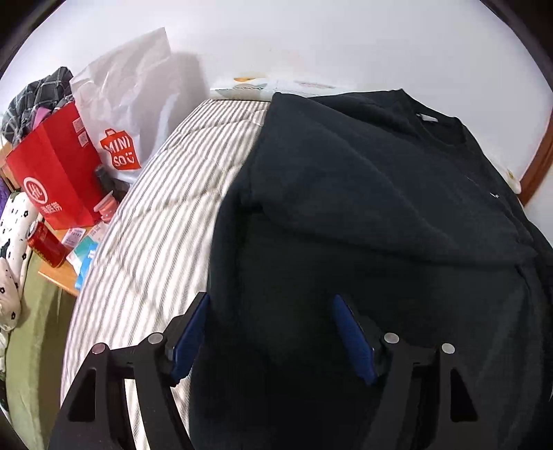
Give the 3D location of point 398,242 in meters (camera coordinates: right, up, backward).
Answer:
(0.098, -0.003, -0.147)

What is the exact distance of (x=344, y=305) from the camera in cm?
9.9

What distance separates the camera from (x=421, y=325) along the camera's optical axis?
113mm

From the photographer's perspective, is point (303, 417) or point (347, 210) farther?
point (347, 210)

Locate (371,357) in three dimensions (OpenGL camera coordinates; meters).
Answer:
(0.037, -0.044, -0.064)

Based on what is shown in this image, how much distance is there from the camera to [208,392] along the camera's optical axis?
0.091m

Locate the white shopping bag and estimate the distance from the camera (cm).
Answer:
(127,103), 23.5 cm

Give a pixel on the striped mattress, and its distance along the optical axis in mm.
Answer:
(155,215), 168 mm

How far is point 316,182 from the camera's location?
0.536ft

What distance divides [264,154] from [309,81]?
25.1 cm

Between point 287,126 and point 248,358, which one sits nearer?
point 248,358

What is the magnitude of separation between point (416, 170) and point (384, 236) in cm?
13.7

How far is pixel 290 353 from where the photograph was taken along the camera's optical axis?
0.109 metres

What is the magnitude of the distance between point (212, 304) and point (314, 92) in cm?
34.9

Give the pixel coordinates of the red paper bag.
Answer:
(55, 166)

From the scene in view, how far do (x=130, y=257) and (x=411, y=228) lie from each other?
23.4cm

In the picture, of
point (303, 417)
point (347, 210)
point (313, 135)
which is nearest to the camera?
point (303, 417)

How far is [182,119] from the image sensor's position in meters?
0.330

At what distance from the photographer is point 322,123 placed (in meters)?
0.216

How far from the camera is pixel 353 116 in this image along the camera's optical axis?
0.876ft
